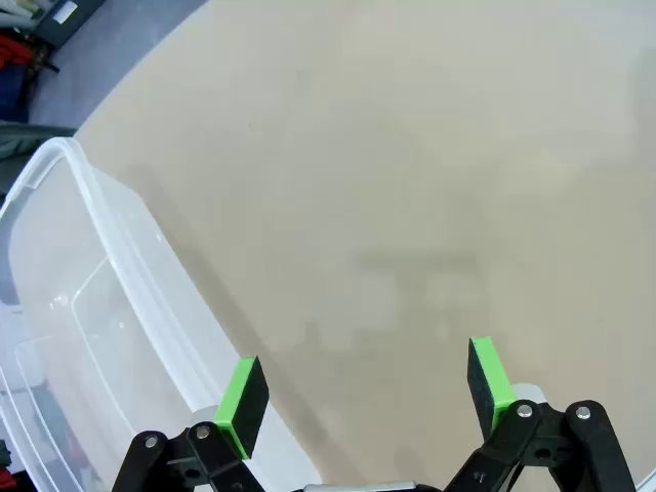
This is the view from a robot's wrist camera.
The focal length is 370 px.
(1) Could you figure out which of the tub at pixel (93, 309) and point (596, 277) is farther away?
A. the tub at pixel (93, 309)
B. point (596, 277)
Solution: A
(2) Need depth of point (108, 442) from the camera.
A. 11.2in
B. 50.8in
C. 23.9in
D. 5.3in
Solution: A
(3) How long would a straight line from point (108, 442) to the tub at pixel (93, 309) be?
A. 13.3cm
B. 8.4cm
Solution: A
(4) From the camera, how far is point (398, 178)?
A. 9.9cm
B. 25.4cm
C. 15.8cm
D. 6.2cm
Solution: B
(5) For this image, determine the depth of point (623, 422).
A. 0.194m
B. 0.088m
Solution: A
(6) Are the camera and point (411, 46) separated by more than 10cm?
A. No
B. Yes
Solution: B
